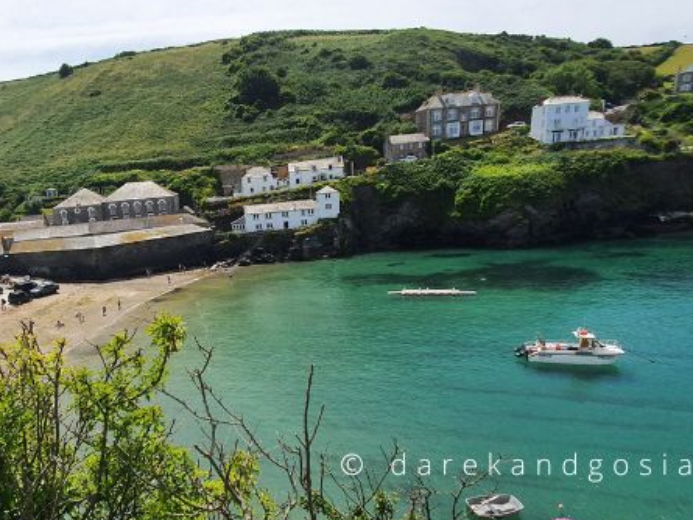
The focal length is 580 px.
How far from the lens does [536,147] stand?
3300 inches

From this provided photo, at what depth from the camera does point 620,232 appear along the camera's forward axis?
232 ft

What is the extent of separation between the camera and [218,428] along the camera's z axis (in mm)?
25275

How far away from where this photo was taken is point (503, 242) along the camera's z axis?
226ft

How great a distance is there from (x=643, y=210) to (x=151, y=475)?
74.9 meters

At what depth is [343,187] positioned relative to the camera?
7107cm

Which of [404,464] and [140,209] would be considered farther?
[140,209]

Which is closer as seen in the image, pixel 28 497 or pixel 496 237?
pixel 28 497

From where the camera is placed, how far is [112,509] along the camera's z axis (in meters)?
6.51

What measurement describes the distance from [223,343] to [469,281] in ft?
81.9

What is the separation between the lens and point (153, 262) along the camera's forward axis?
2414 inches

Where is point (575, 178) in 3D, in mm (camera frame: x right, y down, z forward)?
(24064, -8360, 70496)

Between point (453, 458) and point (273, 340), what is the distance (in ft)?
59.4

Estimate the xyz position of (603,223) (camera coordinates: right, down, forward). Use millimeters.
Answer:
(27554, -3472, 71533)

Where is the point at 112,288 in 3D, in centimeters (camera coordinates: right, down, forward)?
(-2287, 271, 5325)

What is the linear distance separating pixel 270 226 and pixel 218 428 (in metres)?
44.2

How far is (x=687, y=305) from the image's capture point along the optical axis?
42572 millimetres

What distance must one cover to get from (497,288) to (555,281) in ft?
17.1

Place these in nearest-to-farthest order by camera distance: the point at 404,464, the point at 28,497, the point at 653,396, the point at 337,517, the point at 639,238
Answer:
the point at 28,497, the point at 337,517, the point at 404,464, the point at 653,396, the point at 639,238

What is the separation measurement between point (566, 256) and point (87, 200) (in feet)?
185

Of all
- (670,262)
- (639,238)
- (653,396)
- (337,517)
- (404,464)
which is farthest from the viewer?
(639,238)

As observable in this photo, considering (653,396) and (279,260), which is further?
(279,260)

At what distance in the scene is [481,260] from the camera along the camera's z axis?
62123 mm
